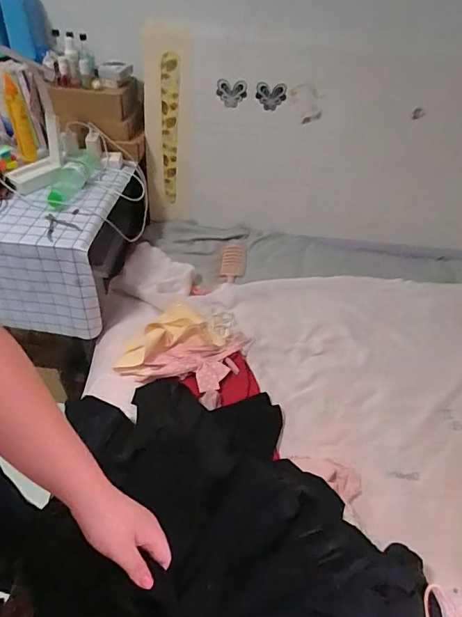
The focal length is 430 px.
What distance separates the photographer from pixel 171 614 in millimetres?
527

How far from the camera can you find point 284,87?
1105mm

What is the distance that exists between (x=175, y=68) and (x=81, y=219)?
1.670 ft

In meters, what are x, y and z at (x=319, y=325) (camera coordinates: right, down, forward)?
(0.228, 0.044, 1.114)

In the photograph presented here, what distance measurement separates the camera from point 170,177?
126.5cm

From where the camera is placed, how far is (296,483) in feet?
2.385

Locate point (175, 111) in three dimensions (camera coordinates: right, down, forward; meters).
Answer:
(-0.154, -0.549, 1.200)

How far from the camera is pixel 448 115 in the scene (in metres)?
1.151

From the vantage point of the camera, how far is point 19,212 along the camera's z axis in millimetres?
987

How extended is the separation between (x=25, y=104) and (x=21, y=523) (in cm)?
97.7

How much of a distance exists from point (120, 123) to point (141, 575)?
102.8cm

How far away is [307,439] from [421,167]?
963mm

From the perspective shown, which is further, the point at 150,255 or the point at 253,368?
the point at 150,255

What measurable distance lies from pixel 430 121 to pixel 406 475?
0.920m

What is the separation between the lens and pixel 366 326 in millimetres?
1114

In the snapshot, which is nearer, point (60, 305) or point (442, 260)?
point (60, 305)

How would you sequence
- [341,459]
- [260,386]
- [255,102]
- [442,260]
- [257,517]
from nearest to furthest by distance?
[257,517]
[341,459]
[260,386]
[255,102]
[442,260]

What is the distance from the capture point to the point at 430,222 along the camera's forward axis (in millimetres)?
1548

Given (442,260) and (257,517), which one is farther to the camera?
(442,260)

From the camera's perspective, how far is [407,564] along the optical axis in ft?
2.163

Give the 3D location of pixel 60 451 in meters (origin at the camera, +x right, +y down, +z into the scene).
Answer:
(-0.154, 0.130, 0.391)

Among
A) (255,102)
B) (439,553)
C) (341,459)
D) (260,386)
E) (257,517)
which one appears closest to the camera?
(257,517)

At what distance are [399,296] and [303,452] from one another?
0.548 meters
